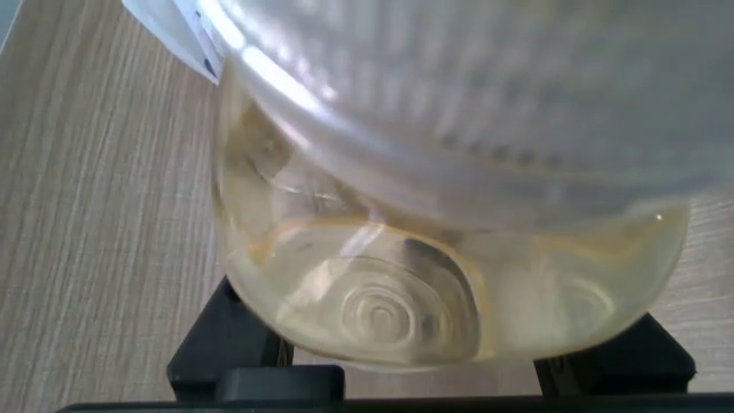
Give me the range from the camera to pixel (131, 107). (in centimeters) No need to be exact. About 25cm
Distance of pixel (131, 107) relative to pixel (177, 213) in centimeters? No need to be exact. About 8cm
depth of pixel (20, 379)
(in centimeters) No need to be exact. About 18cm
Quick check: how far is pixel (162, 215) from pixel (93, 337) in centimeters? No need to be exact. About 8cm
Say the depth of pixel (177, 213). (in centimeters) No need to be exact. About 24cm
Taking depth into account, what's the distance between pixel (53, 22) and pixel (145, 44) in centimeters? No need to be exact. About 5cm
